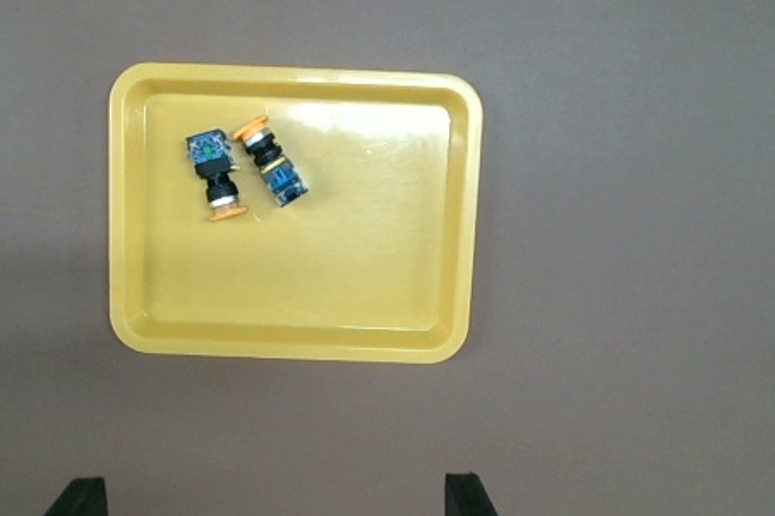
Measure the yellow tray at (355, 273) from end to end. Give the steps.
Real size ≈ 33.0 cm
Opposite edges: (110, 206), (473, 219)
Size in pixels = √((473 - 110)² + (219 - 206)²) = 363 px
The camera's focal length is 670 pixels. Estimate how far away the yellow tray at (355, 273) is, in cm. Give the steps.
Distance from the camera = focal length × real size / size in pixels = 670 × 33.0 / 363 = 60.9 cm
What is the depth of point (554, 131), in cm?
61.5
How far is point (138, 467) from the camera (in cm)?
66.1
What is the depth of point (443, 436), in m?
0.654
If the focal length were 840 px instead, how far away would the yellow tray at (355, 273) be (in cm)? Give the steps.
Distance from the camera = focal length × real size / size in pixels = 840 × 33.0 / 363 = 76.4 cm
